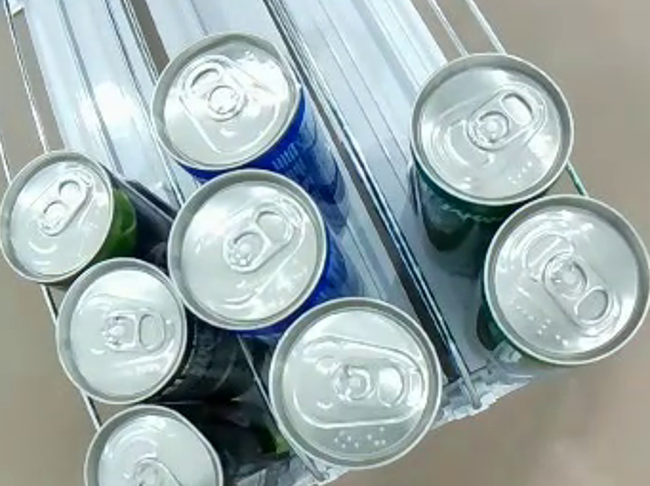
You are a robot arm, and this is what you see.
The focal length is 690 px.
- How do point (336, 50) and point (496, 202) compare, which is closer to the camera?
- point (496, 202)
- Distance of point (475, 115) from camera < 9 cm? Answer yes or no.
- no
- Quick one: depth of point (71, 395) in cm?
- 36.6 cm
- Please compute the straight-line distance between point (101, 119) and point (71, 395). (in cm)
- 16.2 cm
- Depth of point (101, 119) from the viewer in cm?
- 39.3 cm
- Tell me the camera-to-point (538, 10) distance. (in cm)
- 36.8 cm
